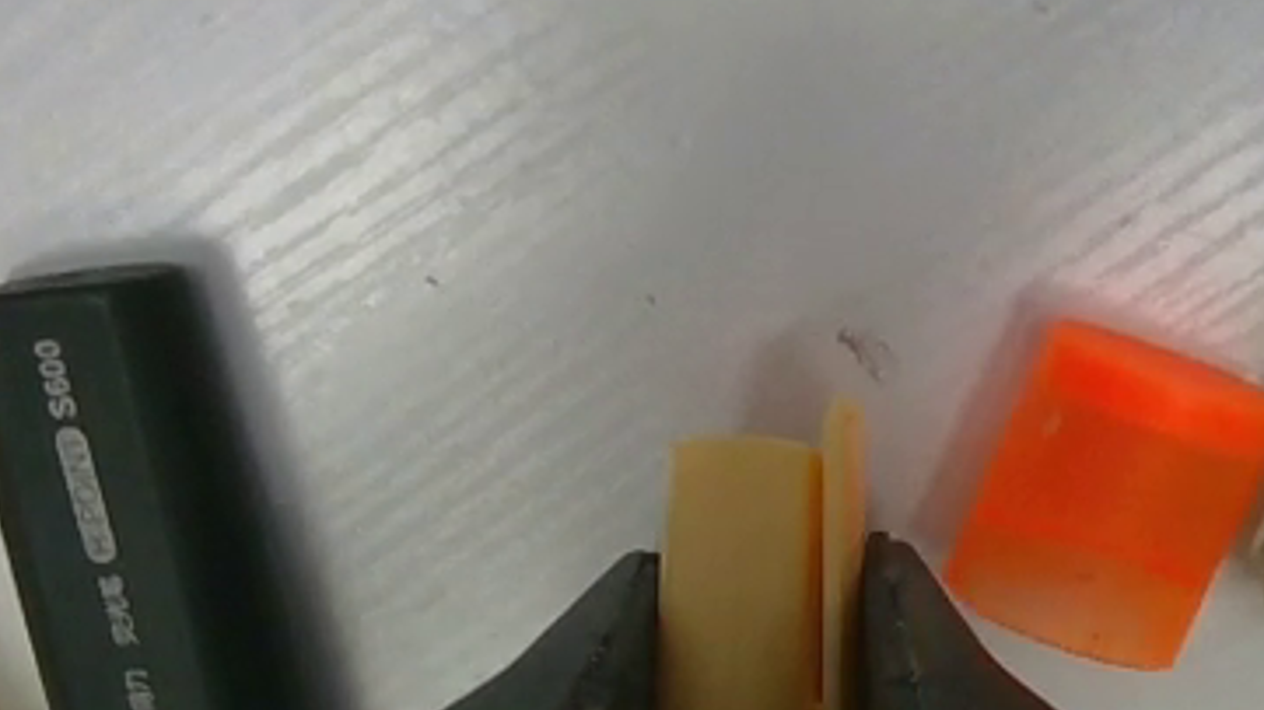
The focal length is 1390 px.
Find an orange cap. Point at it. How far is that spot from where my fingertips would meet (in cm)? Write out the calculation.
Where the fingertips would meet: at (766, 581), depth ≈ 14.9 cm
Orange cap: at (1132, 459), depth ≈ 13.7 cm
Forward = object depth - fingertip depth = 13.7 - 14.9 = -1.2 cm
Right of the fingertips ≈ 3.7 cm
Down from the fingertips ≈ -1.3 cm
Total distance = sqrt(forward^2 + right^2 + down^2) = sqrt((-1.2)^2 + 3.7^2 + (-1.3)^2) = 4.1 cm
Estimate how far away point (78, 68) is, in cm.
13.6
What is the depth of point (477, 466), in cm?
15.0
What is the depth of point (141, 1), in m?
0.13
